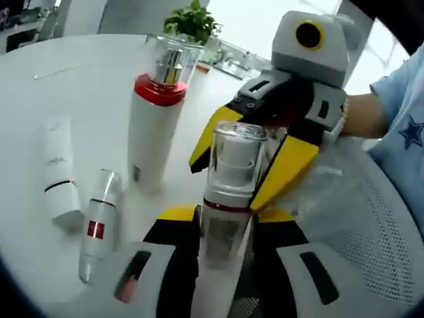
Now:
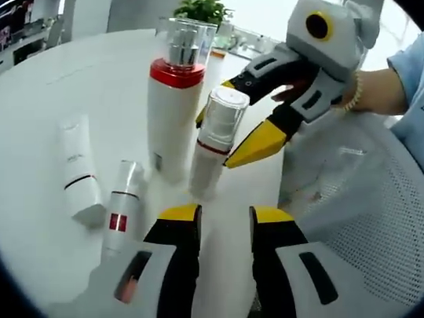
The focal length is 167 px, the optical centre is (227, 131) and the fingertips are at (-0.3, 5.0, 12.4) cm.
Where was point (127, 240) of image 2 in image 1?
[104, 248]
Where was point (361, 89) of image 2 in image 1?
[347, 111]
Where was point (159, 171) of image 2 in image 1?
[137, 183]
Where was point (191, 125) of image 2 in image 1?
[170, 141]
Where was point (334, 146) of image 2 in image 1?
[316, 165]
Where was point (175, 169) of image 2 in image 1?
[153, 181]
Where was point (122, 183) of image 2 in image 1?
[101, 191]
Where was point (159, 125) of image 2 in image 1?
[139, 138]
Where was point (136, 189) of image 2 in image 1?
[113, 198]
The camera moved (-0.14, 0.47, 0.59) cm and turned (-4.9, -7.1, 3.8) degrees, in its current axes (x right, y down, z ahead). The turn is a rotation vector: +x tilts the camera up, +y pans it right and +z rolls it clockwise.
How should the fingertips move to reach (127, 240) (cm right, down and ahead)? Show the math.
Same point in image 1: (104, 248)
Lens distortion: too large to triangulate
Depth ≈ 9.4 cm
Right of the camera ≈ -8.0 cm
Down from the camera ≈ 8.8 cm
From the fingertips = (right, down, depth) − fingertips = (-8.0, 8.8, 9.4) − (-0.3, 5.0, 12.4) = (-7.7, 3.8, -3.0) cm
Between the fingers? no
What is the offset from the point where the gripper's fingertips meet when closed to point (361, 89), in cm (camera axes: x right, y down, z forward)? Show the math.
Same point in image 1: (347, 111)
Lens distortion: too large to triangulate
Depth ≈ 17.7 cm
Right of the camera ≈ 19.2 cm
Down from the camera ≈ -5.9 cm
From the fingertips = (right, down, depth) − fingertips = (19.2, -5.9, 17.7) − (-0.3, 5.0, 12.4) = (19.5, -10.9, 5.3) cm
Between the fingers? no
